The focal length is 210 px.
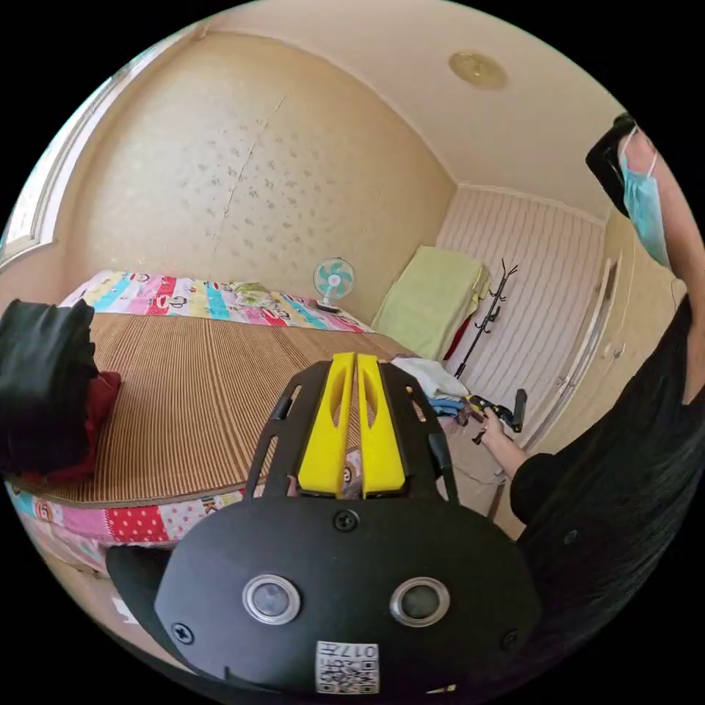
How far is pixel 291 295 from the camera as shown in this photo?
221.4 cm

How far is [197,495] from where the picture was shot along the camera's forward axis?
307 mm

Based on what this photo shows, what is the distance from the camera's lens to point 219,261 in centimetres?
160.0

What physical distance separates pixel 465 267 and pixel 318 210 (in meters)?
1.987

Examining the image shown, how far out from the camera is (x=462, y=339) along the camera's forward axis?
9.307 feet

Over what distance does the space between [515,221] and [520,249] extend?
0.497 m

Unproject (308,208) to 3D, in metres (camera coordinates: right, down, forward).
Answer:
(-0.478, -1.586, 1.816)

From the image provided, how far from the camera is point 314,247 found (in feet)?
6.859

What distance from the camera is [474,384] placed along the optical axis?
2751mm

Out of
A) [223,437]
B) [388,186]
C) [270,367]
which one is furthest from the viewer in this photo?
[388,186]

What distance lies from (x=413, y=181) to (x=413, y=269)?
1.352 m

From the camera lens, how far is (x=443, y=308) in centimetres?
256.5

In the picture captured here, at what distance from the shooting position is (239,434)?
1.667ft

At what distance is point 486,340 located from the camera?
2615 mm

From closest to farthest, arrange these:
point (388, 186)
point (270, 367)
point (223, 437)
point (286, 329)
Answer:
point (223, 437) < point (270, 367) < point (286, 329) < point (388, 186)

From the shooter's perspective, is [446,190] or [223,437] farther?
[446,190]

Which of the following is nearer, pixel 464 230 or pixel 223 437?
pixel 223 437

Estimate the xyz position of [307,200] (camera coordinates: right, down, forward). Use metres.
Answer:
(-0.489, -1.648, 1.762)

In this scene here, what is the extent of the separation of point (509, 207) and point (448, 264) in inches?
61.01

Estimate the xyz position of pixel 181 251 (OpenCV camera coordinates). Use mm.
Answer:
(-1554, -966, 1318)

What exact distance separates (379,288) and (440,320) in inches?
39.79

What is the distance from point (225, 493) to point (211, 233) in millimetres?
2060

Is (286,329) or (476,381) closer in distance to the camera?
(286,329)
